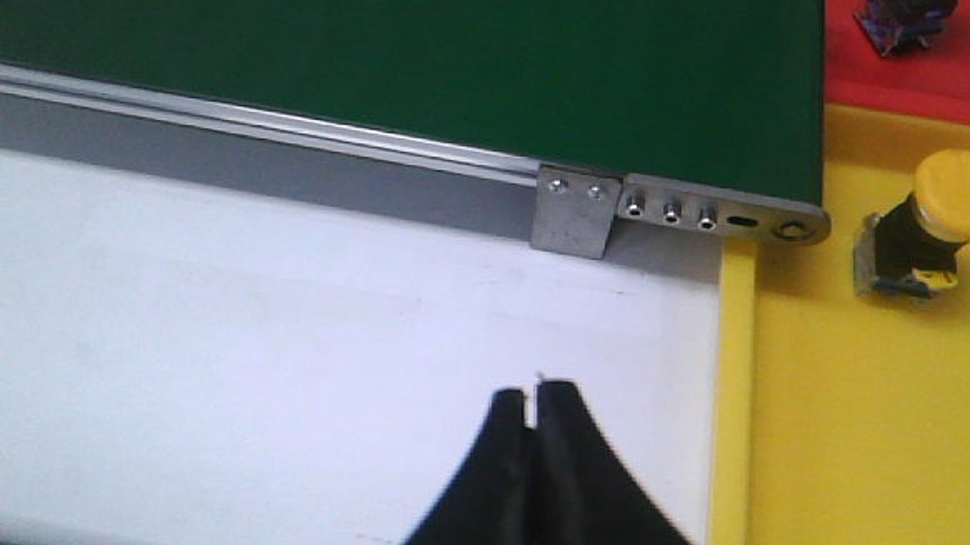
Input: Which side of the fingers is the yellow button at (964, 195) on, and how far over?
Output: right 160 millimetres
Input: Quick one: gripper-relative move to the yellow tray at (890, 499), all three components?
Output: right 140 millimetres, down 147 millimetres, forward 174 millimetres
Input: What forward distance along the gripper's axis separates the fingertips from the yellow button at (964, 195)?
Output: 200 millimetres
